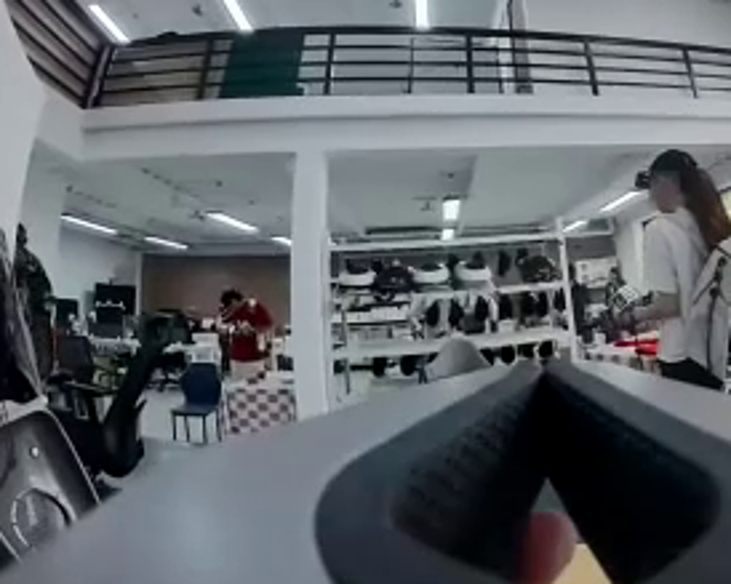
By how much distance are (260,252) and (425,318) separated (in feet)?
14.742

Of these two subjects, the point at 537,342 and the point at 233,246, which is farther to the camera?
the point at 233,246

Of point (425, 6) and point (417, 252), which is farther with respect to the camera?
point (425, 6)

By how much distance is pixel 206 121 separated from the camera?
335.7 centimetres

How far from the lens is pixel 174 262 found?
772.8 centimetres

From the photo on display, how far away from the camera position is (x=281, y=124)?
331.1 cm

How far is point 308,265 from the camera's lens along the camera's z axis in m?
3.264

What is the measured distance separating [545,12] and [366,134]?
2382 mm

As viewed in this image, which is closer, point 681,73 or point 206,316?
point 681,73

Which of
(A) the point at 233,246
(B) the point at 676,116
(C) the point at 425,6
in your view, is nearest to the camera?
(B) the point at 676,116

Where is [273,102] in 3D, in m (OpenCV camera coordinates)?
(-0.846, -1.492, 3.256)

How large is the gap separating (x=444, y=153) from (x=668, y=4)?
3.443m

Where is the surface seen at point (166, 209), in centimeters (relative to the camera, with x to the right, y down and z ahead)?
(-280.9, -98.5, 582.4)

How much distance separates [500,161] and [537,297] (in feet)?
4.434

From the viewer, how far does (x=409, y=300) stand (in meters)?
3.317

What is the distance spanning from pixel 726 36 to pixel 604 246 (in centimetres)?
430.8

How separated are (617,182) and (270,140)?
3.962 metres

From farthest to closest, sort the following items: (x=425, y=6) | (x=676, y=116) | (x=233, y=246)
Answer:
(x=233, y=246) → (x=425, y=6) → (x=676, y=116)

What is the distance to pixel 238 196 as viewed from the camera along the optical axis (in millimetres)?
5264

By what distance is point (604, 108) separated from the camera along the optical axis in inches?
110.79

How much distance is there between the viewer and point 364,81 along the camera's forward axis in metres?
3.453

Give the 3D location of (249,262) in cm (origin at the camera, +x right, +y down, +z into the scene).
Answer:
(-201.7, -45.2, 752.1)

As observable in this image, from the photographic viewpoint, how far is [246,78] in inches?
141.34
